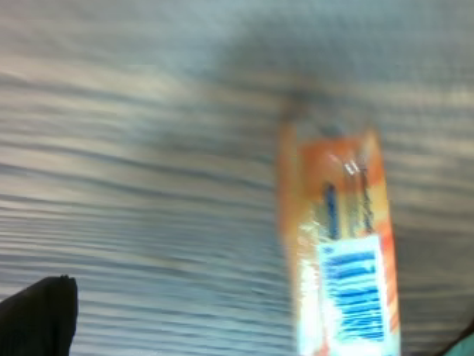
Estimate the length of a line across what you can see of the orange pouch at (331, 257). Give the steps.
Physical size ~ 2.7 cm
Edge pixels: (288, 261), (393, 253)
Size in pixels = sqrt((393 - 288)**2 + (261 - 253)**2) = 105 px
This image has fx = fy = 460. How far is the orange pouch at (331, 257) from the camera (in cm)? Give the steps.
Depth = focal length * physical size / size in pixels = 460 * 2.7 / 105 = 11.8 cm
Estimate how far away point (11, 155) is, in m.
0.16
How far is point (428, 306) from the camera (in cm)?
17.5
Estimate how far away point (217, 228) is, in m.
0.17
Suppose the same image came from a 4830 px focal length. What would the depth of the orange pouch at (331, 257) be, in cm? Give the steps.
Depth = focal length * physical size / size in pixels = 4830 * 2.7 / 105 = 124.2 cm
